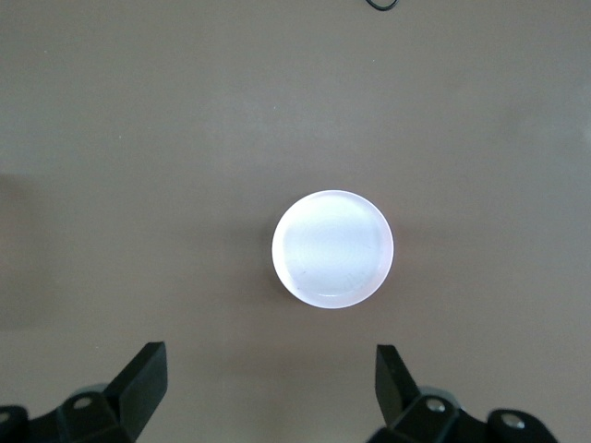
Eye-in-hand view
The surface at (426, 322) and the surface at (379, 218) sit about 19.3 centimeters from each other.
The surface at (207, 197) has a depth from the camera of 55.6 centimeters.
Seen from the camera, the surface at (426, 322) lies at a depth of 58.1 centimeters.
Seen from the camera, the surface at (508, 359) lies at a depth of 58.8 centimeters.
The camera sees the surface at (291, 313) at a depth of 58.1 centimeters.
